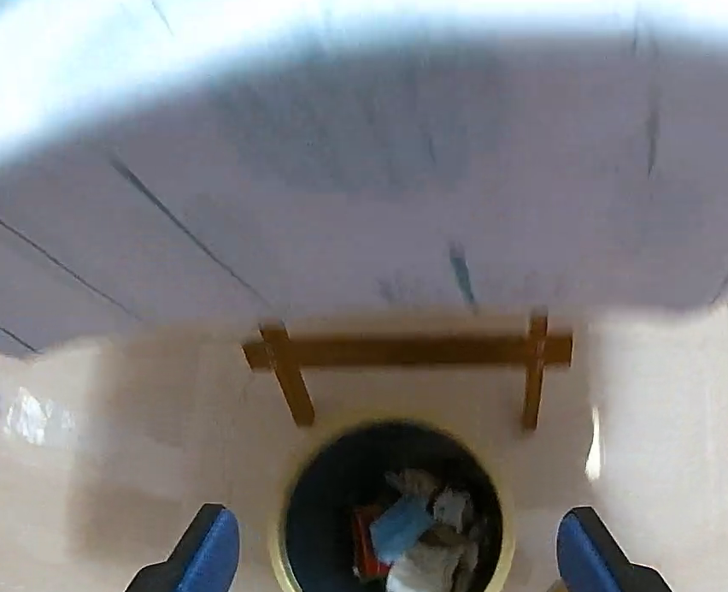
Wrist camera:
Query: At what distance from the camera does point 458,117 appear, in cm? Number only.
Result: 12.6
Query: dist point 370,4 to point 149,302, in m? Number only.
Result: 0.159
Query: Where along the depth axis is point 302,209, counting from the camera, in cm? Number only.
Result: 16.2
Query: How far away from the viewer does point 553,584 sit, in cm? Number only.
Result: 58.6
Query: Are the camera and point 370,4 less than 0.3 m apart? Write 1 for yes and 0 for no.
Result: 1
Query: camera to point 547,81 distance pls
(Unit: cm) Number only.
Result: 11.2
